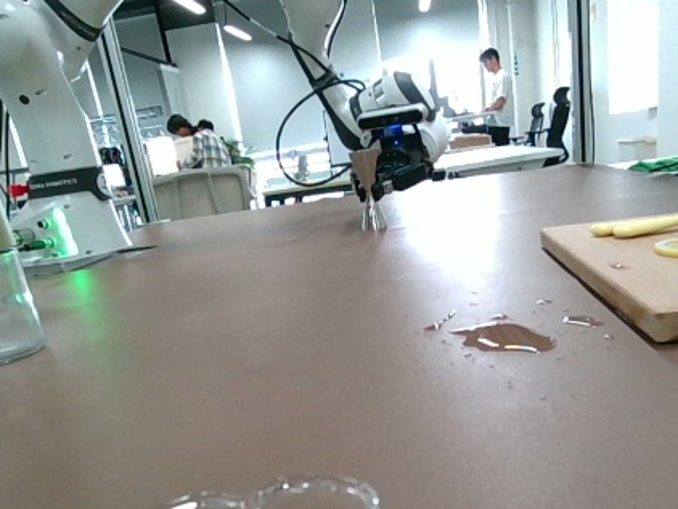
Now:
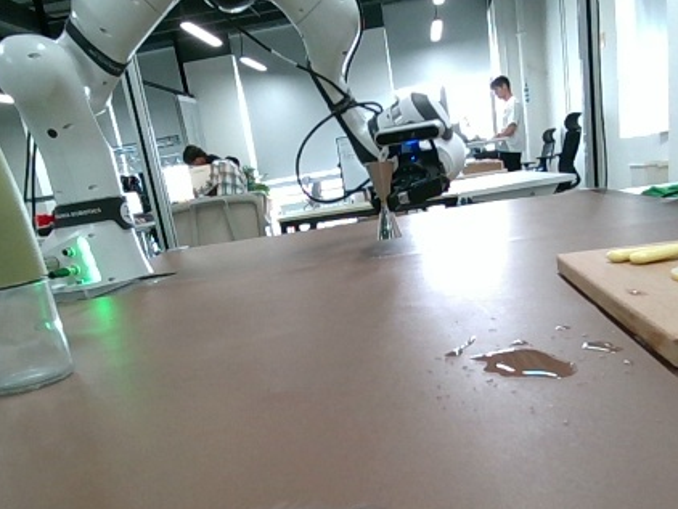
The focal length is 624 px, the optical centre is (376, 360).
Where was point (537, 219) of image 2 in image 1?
[522, 193]
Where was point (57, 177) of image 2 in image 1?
[30, 146]
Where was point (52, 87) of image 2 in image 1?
[22, 51]
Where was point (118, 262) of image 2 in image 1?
[95, 235]
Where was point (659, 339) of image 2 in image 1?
[640, 313]
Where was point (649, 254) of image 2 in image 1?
[633, 228]
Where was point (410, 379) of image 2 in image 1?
[387, 353]
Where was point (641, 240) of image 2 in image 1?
[626, 214]
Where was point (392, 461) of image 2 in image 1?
[365, 437]
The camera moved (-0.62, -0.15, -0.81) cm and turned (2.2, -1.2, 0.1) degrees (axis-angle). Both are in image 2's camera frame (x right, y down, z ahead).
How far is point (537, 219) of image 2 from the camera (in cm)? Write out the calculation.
Match in image 1: (522, 193)
Lens distortion: small
Without the rotation = (522, 193) rotated by (-2.2, 1.2, -0.1) degrees = (534, 217)
Disparity in x = 534 - 537 = -3 px, too small to triangulate
Depth by eye ≈ 116.8 cm
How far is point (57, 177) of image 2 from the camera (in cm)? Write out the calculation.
Match in image 1: (30, 146)
Lens distortion: small
Without the rotation = (30, 146) rotated by (-2.2, 1.2, -0.1) degrees = (51, 175)
Disparity in x = 51 - 57 = -6 px, too small to triangulate
Depth by eye ≈ 98.8 cm
